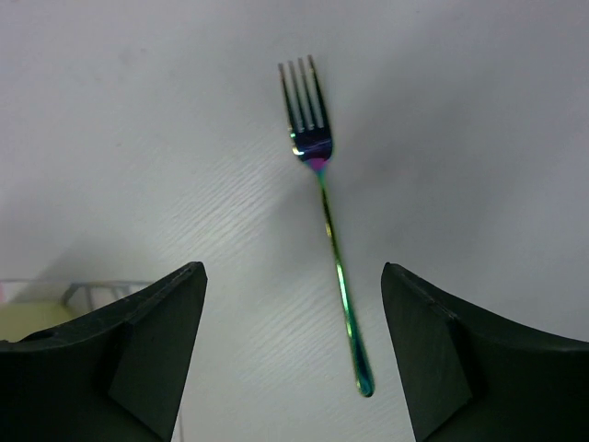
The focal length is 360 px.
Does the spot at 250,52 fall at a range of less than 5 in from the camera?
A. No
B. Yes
A.
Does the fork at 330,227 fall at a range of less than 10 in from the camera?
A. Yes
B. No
A.
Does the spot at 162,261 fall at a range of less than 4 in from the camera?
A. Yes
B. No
B.
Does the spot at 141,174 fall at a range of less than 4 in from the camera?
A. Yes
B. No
B.
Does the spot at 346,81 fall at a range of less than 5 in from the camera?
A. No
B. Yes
A.
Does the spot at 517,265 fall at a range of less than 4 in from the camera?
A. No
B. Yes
A.
